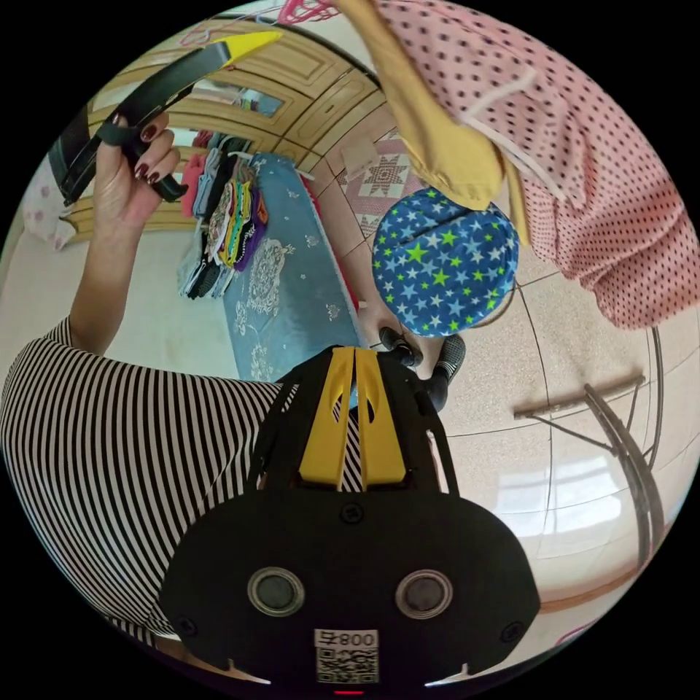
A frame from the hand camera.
Relative to the camera, the point at (381, 236) sits at a depth of 689 mm.
In the real scene, the point at (381, 236) and the point at (456, 235) are separated by 279 mm, point to point.
The point at (343, 191) has a depth from the camera of 1463 mm.
From the lens, the point at (459, 400) is about 1318 mm away.
The camera sees the point at (248, 335) at a depth of 1555 mm.
The camera sees the point at (491, 366) at a depth of 1132 mm.
